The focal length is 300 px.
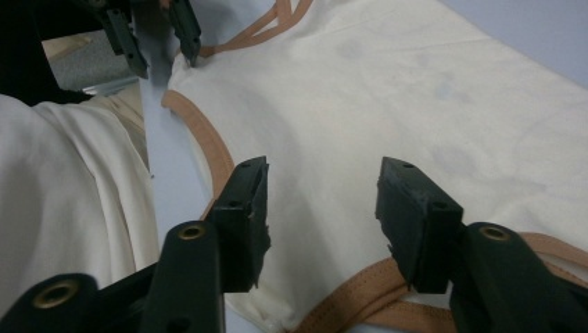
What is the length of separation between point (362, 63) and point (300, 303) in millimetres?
164

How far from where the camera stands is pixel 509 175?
0.154m

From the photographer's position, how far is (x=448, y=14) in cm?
24.2

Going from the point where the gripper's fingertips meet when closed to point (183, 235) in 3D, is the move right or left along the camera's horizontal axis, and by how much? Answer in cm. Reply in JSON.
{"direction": "left", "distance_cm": 3.4}

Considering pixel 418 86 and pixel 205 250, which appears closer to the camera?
pixel 205 250

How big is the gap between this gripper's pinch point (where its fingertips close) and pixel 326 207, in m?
0.041

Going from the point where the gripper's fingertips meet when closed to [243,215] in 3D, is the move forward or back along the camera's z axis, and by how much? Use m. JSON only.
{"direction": "back", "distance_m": 0.040}

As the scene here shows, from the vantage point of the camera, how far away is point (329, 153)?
0.170 m

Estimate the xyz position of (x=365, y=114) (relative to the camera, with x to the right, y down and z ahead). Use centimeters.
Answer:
(4.4, -3.2, 18.5)

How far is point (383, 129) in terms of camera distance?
0.177 meters

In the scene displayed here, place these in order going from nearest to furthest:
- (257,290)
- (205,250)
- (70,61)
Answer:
(205,250) < (257,290) < (70,61)

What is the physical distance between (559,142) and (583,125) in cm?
2.1

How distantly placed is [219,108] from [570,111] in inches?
8.31

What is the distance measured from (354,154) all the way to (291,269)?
0.072 metres

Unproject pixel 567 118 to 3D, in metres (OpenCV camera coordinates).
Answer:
(0.159, -0.027, 0.173)

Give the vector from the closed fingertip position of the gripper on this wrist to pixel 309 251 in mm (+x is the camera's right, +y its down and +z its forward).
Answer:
(-1, 33, 26)

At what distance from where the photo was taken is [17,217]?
0.163 meters

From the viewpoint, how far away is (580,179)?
150 mm

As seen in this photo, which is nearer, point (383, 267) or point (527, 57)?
point (383, 267)

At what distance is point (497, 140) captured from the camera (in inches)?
6.59

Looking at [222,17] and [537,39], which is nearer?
[537,39]

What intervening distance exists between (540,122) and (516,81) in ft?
0.120

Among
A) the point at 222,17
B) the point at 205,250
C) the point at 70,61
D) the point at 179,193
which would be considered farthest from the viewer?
the point at 70,61

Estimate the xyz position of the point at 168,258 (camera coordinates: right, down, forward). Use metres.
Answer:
(-0.025, 0.019, 0.060)

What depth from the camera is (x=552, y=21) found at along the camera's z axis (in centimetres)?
22.8

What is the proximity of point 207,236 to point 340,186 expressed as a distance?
0.100 metres

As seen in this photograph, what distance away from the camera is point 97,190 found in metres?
0.195
